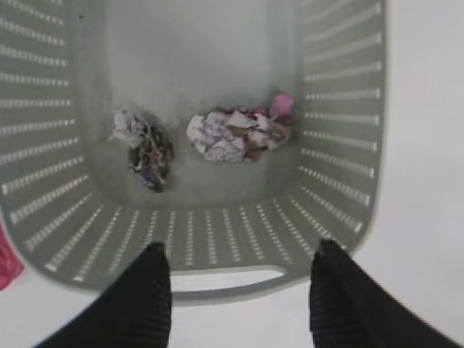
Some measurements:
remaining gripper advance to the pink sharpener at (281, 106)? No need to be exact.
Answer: Around 14cm.
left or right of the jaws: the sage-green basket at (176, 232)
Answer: Left.
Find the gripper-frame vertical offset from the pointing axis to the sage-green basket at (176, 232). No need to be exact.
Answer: Down by 6cm.
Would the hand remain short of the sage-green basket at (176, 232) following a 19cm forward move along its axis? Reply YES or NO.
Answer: NO.
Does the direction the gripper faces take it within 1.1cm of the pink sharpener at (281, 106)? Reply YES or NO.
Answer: NO.
